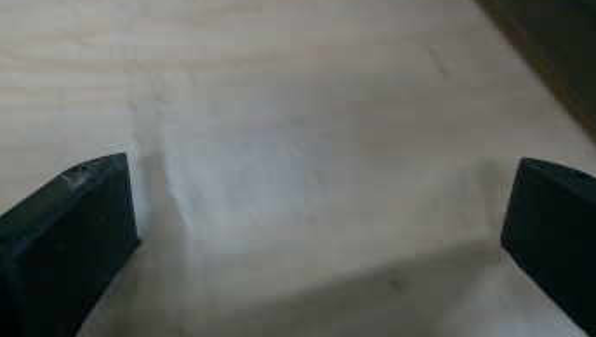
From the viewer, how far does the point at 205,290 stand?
9.6cm

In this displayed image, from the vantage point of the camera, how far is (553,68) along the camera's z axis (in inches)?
5.20

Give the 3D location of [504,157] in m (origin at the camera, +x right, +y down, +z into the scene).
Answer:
(0.063, -0.003, 0.116)

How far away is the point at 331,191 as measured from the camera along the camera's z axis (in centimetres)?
10.8

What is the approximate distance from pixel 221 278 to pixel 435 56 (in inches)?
3.95

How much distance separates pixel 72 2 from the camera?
129mm

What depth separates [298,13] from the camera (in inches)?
5.21

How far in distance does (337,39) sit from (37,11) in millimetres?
107

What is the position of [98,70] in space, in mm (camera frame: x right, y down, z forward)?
(-65, -32, 118)

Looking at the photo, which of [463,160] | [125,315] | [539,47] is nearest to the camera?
[125,315]

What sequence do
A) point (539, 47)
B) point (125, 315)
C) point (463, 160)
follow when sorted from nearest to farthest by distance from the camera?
point (125, 315) → point (463, 160) → point (539, 47)

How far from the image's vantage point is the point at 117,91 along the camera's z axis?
116mm

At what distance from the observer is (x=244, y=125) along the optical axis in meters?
0.11

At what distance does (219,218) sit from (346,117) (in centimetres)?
4.9

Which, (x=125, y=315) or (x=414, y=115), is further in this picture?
(x=414, y=115)

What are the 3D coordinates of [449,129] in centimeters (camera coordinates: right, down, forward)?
(4.7, -1.2, 11.9)

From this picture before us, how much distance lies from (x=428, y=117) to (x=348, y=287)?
0.06 metres

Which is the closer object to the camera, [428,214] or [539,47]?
[428,214]

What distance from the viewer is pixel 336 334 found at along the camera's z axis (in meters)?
0.09

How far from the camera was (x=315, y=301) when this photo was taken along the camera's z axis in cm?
9.7

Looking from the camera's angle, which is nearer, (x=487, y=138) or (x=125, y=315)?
(x=125, y=315)

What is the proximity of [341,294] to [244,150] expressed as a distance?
4.8 cm
